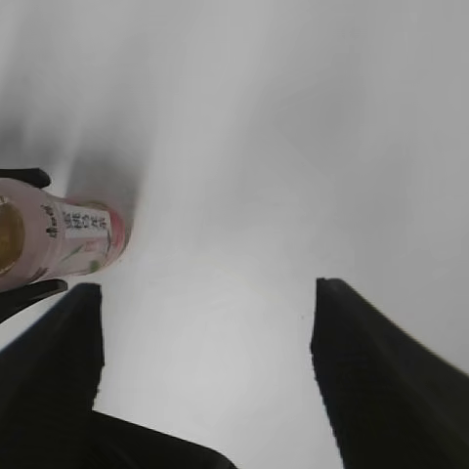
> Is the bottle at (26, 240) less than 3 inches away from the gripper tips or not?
No
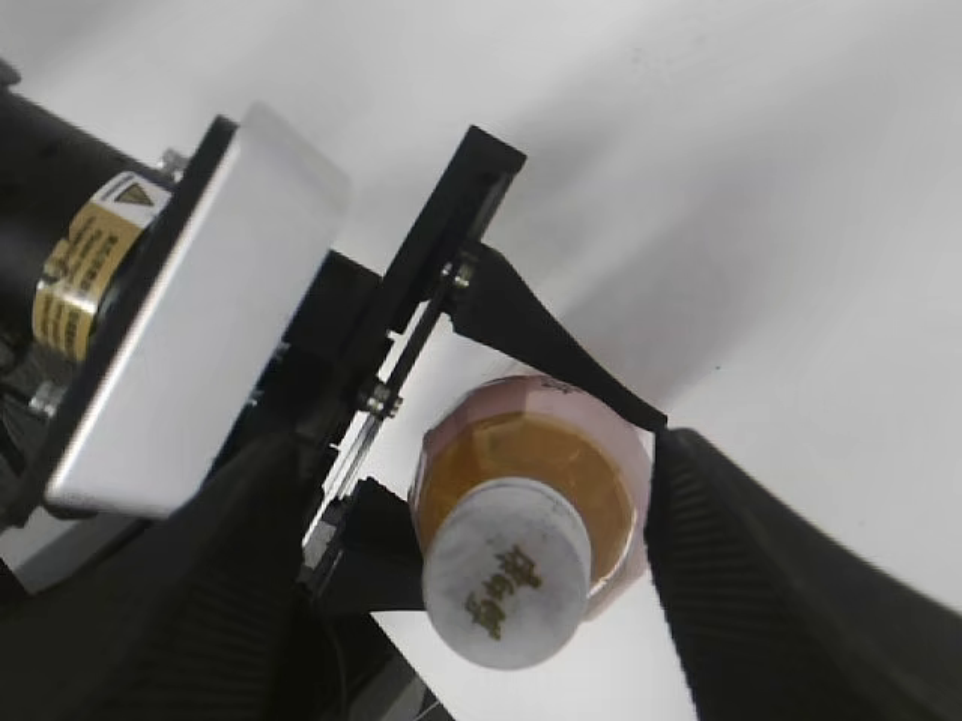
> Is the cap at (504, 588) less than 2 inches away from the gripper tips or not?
Yes
